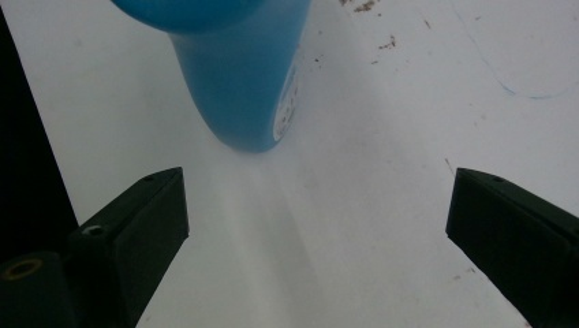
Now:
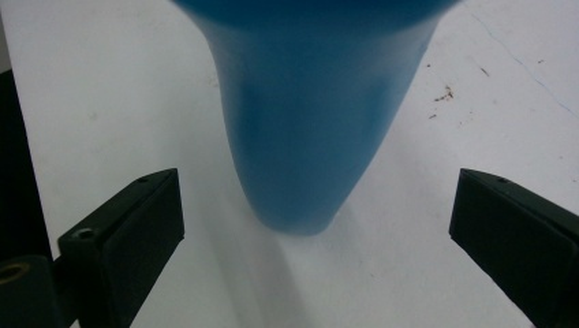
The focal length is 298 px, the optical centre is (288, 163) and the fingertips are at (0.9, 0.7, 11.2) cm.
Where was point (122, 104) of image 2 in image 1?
[103, 33]
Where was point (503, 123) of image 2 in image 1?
[432, 72]
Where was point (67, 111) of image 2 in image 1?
[54, 37]
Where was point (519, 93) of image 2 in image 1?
[452, 46]
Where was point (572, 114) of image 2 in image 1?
[490, 68]
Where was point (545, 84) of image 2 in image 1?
[476, 39]
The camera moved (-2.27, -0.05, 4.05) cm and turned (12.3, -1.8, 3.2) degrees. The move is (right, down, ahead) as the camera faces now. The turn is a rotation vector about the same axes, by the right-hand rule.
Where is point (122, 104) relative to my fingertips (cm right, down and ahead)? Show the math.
Match in image 1: (103, 33)
Lens distortion: small
With the camera's turn undone = (103, 33) rotated by (-12.3, 1.8, -3.2) degrees = (122, 114)
Parallax in y = 114 − 104 = 10 px
Pixels from centre = 114 − 163 = -49 px
Depth = (focal length × move down − pixels from centre × move ahead) ÷ parallax = (298 × (-0.05) − (-49) × 4.05) ÷ 10 = (-14.9 − (-198.45)) ÷ 10 = 183.55 ÷ 10 = 18.4 cm
Right of the camera = (x − centre x) × depth ÷ focal length = (122 − 288) × 18.4 ÷ 298 = -10.2 cm
Down from the camera = (y − centre y) × depth ÷ focal length = (104 − 163) × 18.4 ÷ 298 = -3.6 cm
Offset = (right, down, depth) − fingertips = (-10.2, -3.6, 18.4) − (0.9, 0.7, 11.2) = (-11.1, -4.3, 7.2) cm
Would the fingertips close on that exact spot? no
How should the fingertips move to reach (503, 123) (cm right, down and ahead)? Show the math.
Match in image 1: (432, 72)
Lens distortion: small
With the camera's turn undone = (432, 72) rotated by (-12.3, 1.8, -3.2) degrees = (434, 130)
Parallax in x = 434 − 503 = -69 px
Pixels from centre = 434 − 288 = 146 px
Depth = (focal length × move right − pixels from centre × move ahead) ÷ parallax = (298 × (-2.27) − 146 × 4.05) ÷ (-69) = (-676.46 − 591.3) ÷ (-69) = -1267.76 ÷ (-69) = 18.4 cm
Right of the camera = (x − centre x) × depth ÷ focal length = (503 − 288) × 18.4 ÷ 298 = 13.3 cm
Down from the camera = (y − centre y) × depth ÷ focal length = (123 − 163) × 18.4 ÷ 298 = -2.5 cm
Offset = (right, down, depth) − fingertips = (13.3, -2.5, 18.4) − (0.9, 0.7, 11.2) = (12.4, -3.2, 7.2) cm
Would the fingertips close on that exact spot? no
